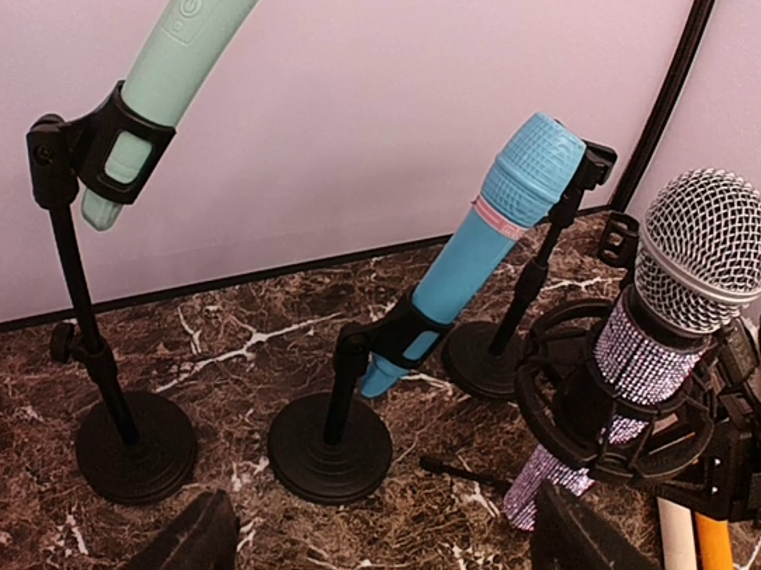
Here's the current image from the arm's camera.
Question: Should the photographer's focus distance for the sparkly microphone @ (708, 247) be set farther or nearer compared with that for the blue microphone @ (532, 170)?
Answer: Nearer

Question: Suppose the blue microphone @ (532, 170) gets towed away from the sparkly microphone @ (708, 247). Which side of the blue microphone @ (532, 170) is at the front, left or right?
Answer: Left

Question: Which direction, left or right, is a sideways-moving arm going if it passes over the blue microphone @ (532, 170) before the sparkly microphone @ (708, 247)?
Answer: Right

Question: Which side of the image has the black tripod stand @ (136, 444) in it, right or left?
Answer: Left

